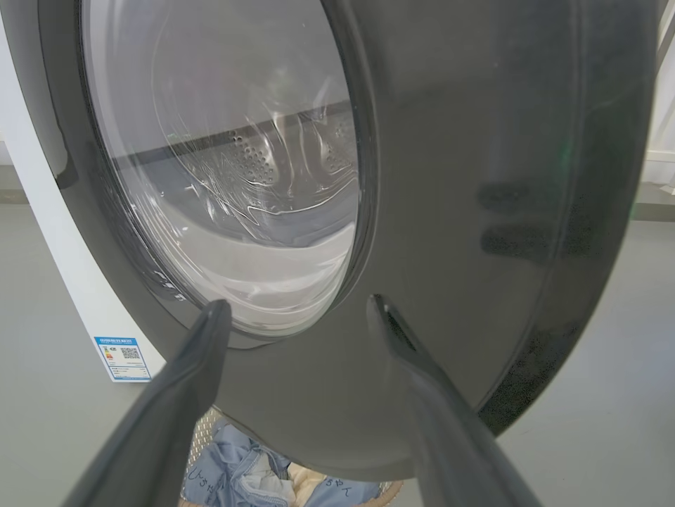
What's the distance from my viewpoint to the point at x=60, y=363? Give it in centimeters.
60.2 centimetres

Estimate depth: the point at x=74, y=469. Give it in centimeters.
45.8 centimetres

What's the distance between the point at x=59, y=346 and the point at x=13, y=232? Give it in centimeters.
62.2 centimetres

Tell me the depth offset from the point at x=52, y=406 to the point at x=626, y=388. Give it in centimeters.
14.3 centimetres

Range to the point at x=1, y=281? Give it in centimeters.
78.0 centimetres

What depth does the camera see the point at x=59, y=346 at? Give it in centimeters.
63.4 centimetres

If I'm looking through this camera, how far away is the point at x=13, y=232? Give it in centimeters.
97.6 centimetres

